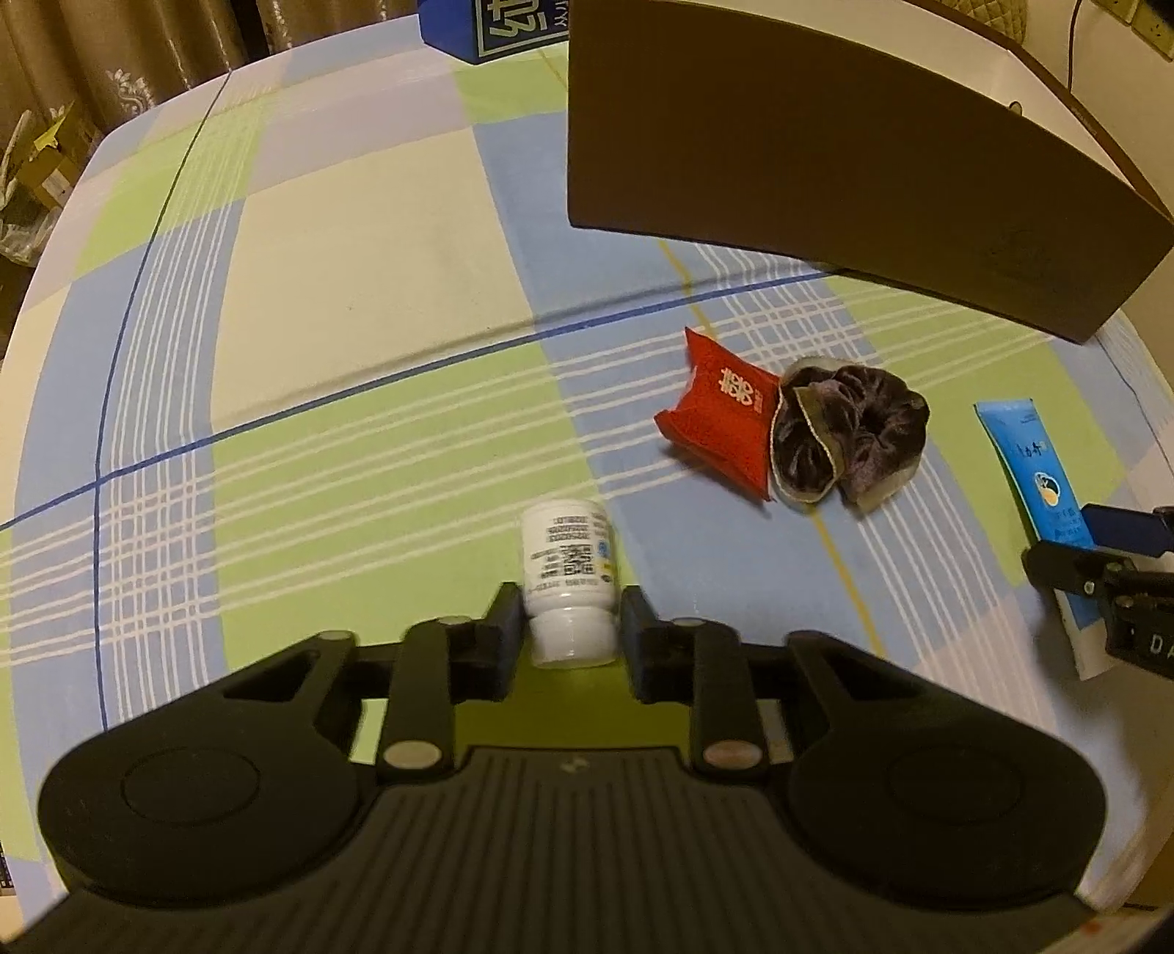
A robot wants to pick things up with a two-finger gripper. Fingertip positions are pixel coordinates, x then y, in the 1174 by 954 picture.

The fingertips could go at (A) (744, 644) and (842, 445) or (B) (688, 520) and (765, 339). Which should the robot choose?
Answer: B

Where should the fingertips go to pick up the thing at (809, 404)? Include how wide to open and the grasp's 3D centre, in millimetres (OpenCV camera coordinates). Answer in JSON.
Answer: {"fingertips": [[764, 539], [801, 352]], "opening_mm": 83, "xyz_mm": [78, -11, 190]}

